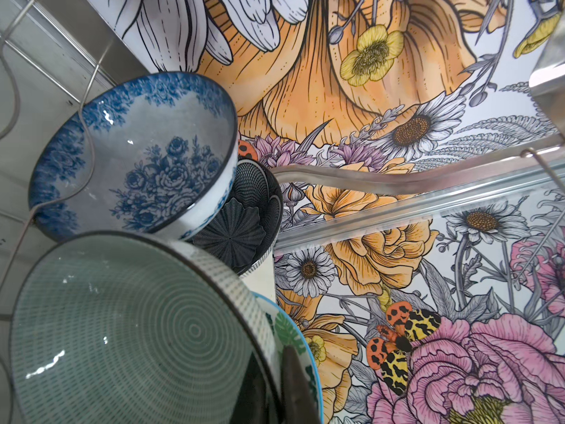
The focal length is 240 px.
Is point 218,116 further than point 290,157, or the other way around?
point 290,157

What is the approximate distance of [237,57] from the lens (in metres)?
0.26

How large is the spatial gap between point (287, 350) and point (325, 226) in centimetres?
49.8

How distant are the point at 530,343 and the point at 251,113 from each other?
553mm

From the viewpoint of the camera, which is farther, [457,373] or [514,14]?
[457,373]

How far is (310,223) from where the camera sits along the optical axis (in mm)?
584

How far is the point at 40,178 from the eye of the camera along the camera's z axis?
12.8cm

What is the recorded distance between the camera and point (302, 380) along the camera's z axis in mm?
71

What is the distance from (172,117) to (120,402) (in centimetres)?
16.3

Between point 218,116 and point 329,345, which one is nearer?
point 218,116

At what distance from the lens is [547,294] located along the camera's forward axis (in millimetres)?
410

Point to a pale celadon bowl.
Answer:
(132, 330)

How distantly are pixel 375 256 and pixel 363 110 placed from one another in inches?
12.45

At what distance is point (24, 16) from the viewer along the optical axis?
0.14 metres

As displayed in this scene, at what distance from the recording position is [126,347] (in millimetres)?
106

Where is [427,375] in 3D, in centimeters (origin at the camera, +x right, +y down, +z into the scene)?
(25.6, 27.2, 41.6)

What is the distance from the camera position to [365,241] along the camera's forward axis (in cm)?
55.5

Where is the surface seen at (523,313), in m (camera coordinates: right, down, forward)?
(0.409, 0.161, 0.410)
